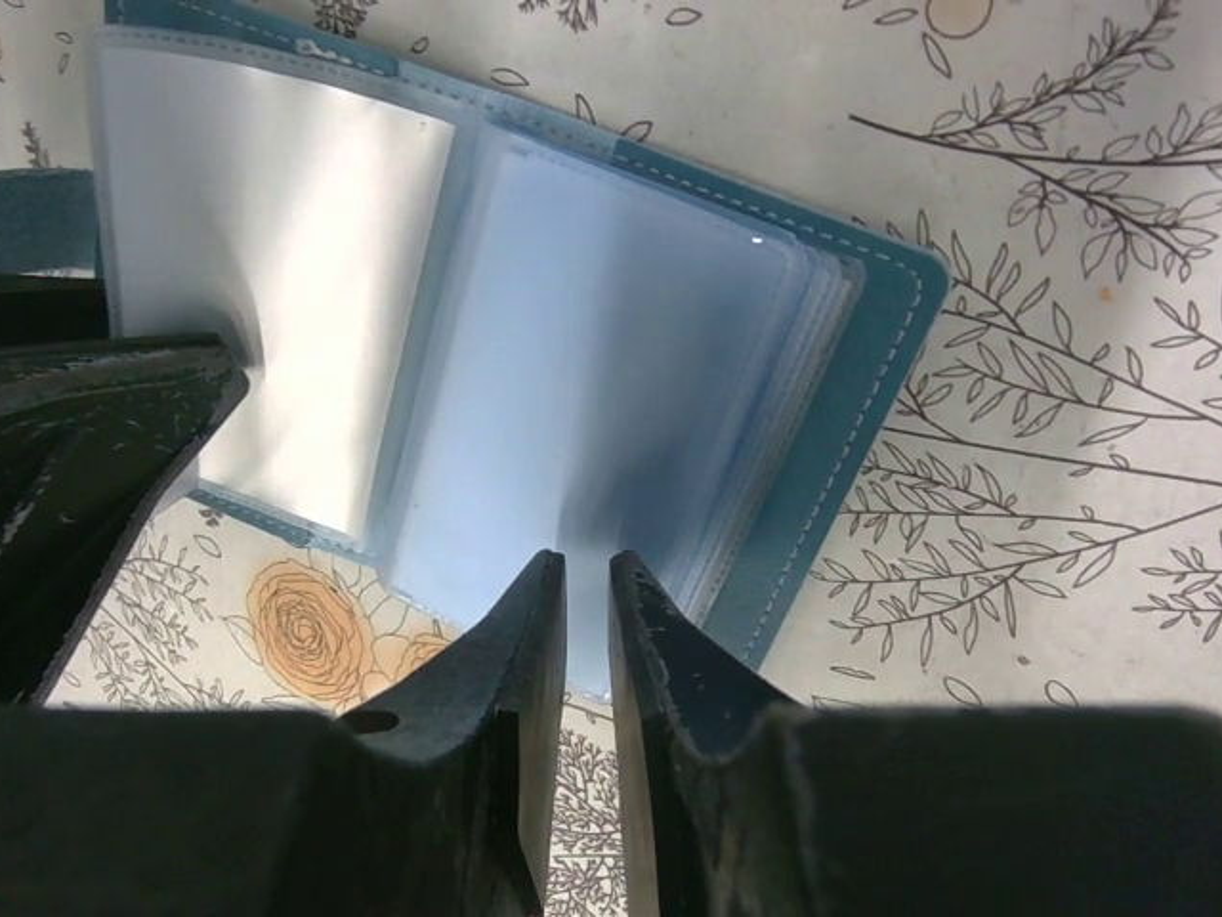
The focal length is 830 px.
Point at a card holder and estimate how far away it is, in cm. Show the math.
Position in the image: (619, 333)
Edges: (103, 222), (829, 499)
Size in pixels = sqrt((829 - 103)^2 + (499 - 222)^2) = 777 px
True size: about 14.4 cm
Depth = focal length * true size / size in pixels = 830 * 14.4 / 777 = 15.4 cm
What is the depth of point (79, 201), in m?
0.161
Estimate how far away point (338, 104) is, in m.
0.146
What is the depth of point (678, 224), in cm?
13.5
